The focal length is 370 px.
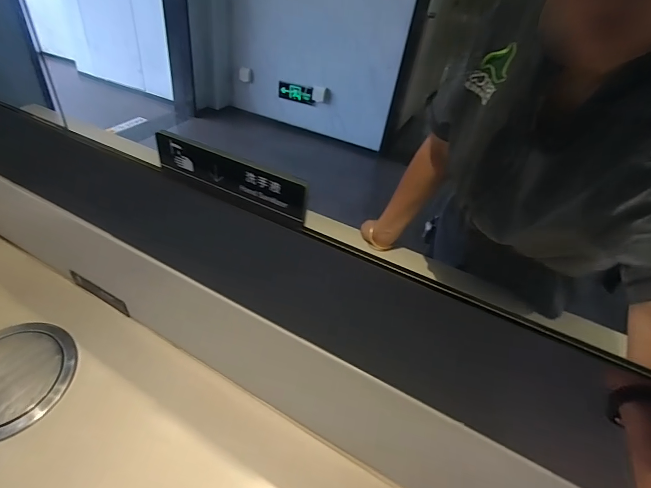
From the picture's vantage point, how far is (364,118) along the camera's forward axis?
248.4 cm

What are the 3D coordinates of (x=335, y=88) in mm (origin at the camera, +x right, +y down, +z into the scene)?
(56, -1027, 2479)

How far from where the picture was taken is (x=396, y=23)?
7.045 feet

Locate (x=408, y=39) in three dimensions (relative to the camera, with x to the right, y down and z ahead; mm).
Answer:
(455, -1157, 2180)

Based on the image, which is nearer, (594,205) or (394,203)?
(594,205)

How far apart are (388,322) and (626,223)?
0.943 feet

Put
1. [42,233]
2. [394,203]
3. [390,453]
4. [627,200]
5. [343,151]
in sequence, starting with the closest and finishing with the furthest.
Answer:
[627,200], [390,453], [394,203], [42,233], [343,151]

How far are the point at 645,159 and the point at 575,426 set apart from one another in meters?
0.296

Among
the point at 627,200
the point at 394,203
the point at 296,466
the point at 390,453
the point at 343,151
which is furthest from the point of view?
the point at 343,151

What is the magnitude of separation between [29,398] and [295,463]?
40.7 centimetres

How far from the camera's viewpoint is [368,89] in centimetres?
239.8

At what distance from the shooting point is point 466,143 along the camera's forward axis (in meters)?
0.665

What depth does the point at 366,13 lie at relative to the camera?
7.240 feet

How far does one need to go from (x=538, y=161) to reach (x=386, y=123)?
200.0cm

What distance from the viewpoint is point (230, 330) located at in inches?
20.30

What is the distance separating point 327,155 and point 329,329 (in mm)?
2295

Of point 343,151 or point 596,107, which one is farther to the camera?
point 343,151

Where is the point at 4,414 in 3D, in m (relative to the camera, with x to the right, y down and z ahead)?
(-0.453, 0.242, 0.478)

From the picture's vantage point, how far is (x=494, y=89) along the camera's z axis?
1.991 feet

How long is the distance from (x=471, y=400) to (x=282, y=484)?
30.4 centimetres

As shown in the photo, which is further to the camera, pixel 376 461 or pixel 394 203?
pixel 394 203

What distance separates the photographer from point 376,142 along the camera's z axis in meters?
2.541

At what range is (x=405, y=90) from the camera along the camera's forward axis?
238.9 cm
